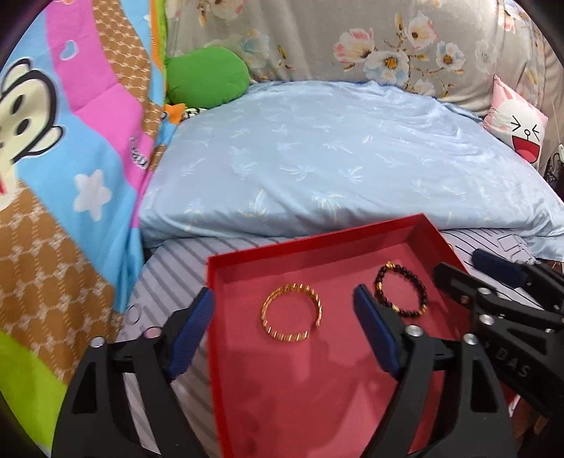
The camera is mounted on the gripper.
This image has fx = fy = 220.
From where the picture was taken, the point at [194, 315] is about 8.6 centimeters away.
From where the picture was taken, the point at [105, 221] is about 20.4 centimeters away.
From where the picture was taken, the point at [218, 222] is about 26.0 centimeters away.
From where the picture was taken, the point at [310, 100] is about 58.9 centimeters away.
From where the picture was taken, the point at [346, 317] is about 18.7 centimeters away.
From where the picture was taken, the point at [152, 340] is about 6.4 centimeters away.
